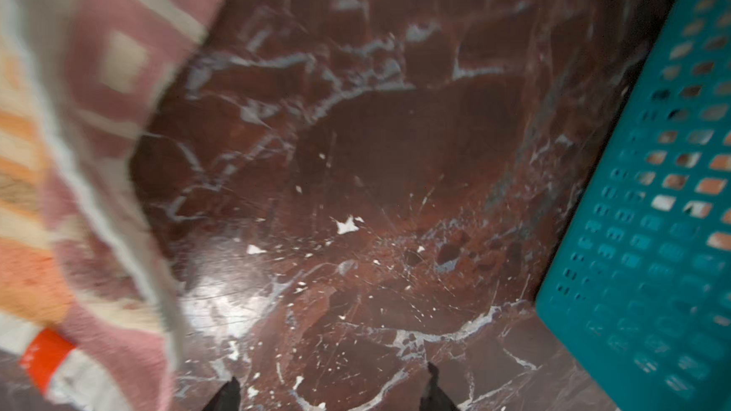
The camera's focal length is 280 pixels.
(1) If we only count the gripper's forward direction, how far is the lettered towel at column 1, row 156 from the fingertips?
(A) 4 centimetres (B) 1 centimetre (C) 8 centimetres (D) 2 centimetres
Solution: (A)
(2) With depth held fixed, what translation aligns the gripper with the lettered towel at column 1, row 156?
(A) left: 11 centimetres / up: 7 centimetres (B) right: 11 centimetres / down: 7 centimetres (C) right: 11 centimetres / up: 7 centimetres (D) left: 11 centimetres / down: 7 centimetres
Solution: (A)
